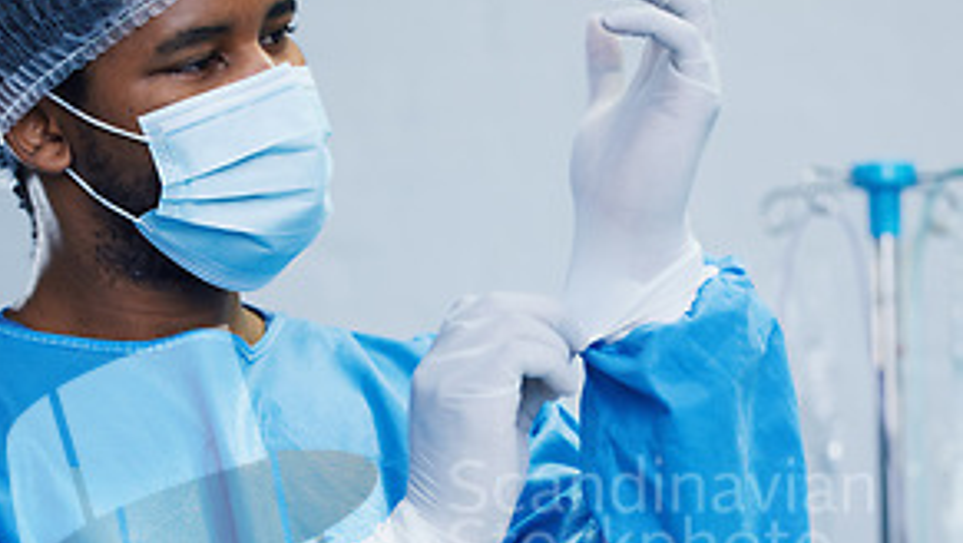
depth to the white face mask at (x=233, y=177): 1.76 m.
estimated 3D distance, the white face mask at (x=233, y=177) to the white latex glove at (x=643, y=134): 0.24 m.
true distance the spot at (x=531, y=213) to the spot at (x=18, y=18): 1.52 m.
camera depth of the spot at (x=18, y=18): 1.77 m.
farther of the spot at (x=799, y=21) and the spot at (x=137, y=329): The spot at (x=799, y=21).
the white latex glove at (x=643, y=134) depth from viewpoint: 1.70 m.
the spot at (x=531, y=213) camera range: 3.25 m.
